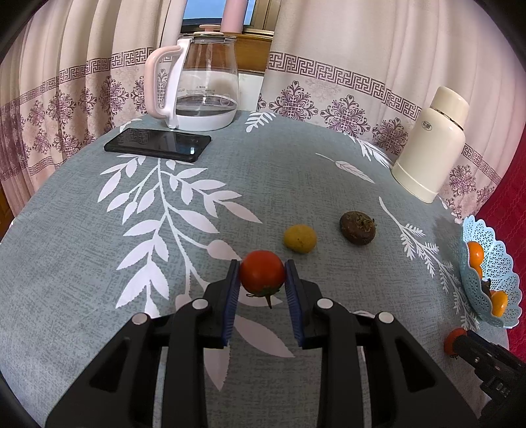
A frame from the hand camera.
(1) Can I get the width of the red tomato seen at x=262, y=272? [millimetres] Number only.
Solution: 27
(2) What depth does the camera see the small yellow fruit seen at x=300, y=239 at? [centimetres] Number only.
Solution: 16.6
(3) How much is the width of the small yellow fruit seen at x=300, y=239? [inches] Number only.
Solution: 1.2
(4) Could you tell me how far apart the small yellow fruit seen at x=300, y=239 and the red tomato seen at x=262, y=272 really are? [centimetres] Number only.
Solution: 6.6
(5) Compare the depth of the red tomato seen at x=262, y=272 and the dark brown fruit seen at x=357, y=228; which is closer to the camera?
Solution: red tomato
